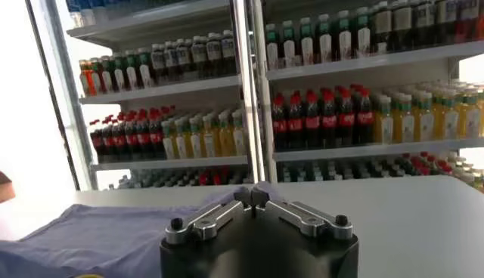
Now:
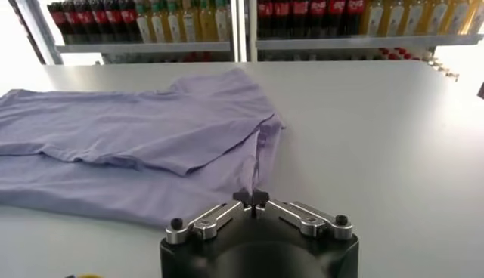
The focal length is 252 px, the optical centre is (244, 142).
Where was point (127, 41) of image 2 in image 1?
[153, 159]
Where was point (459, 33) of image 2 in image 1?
[479, 136]
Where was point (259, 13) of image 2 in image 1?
[274, 129]
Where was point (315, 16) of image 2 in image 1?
[328, 129]
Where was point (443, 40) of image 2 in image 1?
[464, 143]
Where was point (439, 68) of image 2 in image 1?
[470, 169]
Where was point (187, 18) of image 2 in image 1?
[207, 137]
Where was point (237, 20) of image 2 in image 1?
[253, 137]
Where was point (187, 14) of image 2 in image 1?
[207, 133]
